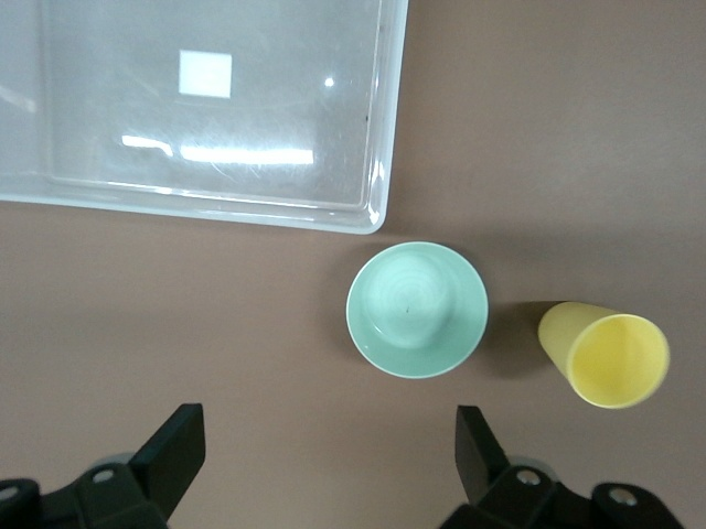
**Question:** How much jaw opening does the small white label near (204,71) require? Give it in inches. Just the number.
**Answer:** 1.8

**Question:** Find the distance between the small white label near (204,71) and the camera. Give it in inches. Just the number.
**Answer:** 14.6

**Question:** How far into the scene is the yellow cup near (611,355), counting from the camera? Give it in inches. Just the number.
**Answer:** 14.6

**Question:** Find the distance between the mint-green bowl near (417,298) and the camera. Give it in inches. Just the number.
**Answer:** 15.9

